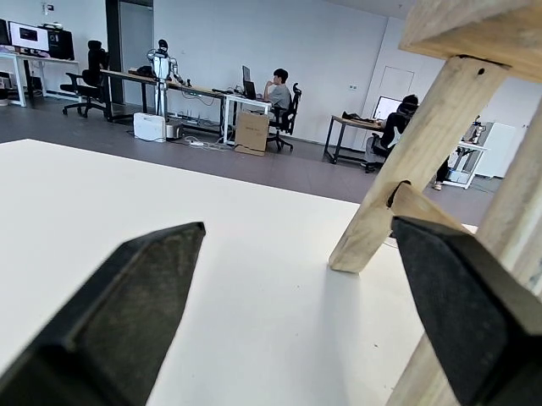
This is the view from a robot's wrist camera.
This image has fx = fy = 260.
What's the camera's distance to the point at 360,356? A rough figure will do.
It's about 22 centimetres away.
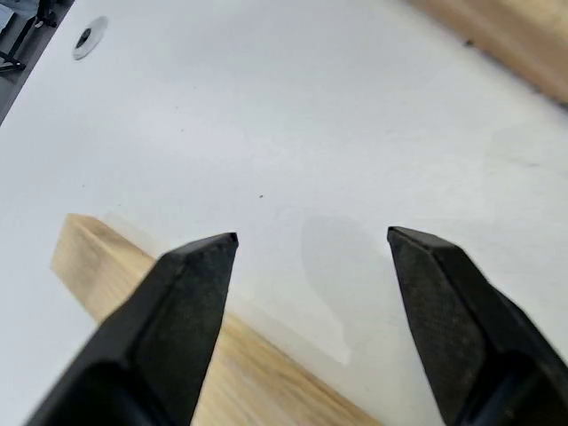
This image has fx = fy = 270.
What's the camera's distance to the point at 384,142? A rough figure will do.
It's about 14 centimetres away.
